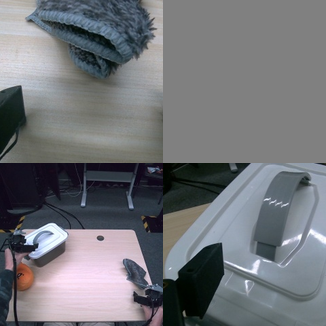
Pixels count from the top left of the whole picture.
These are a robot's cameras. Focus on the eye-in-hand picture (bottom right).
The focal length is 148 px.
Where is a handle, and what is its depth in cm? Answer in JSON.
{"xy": [281, 207], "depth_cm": 12.3}
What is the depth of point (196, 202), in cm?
129.2
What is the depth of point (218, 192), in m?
1.371
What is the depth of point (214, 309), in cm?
10.6
